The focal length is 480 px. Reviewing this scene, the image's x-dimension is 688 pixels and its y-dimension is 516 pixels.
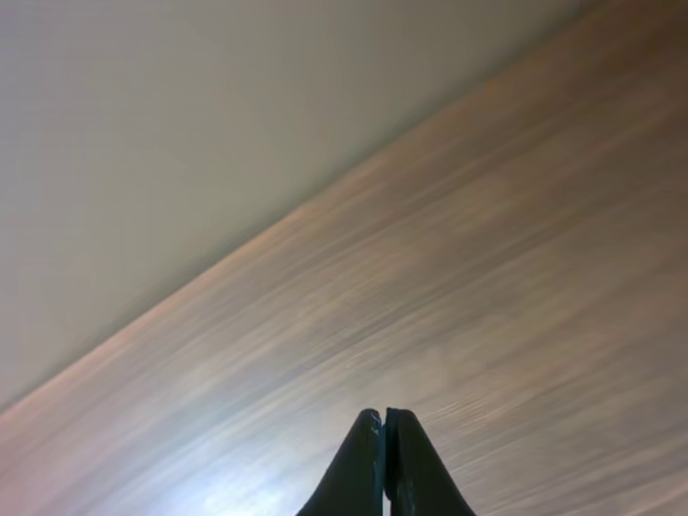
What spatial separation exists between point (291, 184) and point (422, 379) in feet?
1.074

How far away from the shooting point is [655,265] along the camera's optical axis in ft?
1.448

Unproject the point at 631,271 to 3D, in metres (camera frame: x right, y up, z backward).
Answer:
(0.290, -0.013, -0.450)

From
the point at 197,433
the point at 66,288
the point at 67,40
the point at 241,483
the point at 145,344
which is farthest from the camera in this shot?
the point at 145,344

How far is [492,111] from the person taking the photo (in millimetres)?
599

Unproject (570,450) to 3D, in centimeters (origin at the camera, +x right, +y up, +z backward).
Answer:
(21.1, -18.0, -42.1)

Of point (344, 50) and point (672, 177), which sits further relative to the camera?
point (344, 50)

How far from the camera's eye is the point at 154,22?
45.9 centimetres

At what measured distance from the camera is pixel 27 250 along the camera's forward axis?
0.615 meters

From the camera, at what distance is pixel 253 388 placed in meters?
0.618

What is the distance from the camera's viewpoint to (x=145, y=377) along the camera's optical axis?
28.21 inches

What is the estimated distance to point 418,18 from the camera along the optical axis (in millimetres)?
539

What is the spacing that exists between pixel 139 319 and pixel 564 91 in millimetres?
695

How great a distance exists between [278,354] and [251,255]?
0.163 metres

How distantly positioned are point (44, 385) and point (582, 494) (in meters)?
0.815

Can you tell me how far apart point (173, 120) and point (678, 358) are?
1.867 ft

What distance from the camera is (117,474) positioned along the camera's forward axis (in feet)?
2.206

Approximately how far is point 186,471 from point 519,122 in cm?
61.1

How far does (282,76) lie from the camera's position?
543 millimetres

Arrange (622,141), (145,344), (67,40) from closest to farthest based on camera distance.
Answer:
(67,40)
(622,141)
(145,344)

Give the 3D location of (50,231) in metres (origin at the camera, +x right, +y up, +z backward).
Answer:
(-0.353, 0.032, -0.605)

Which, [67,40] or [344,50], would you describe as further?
[344,50]

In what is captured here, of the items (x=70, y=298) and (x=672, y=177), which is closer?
(x=672, y=177)
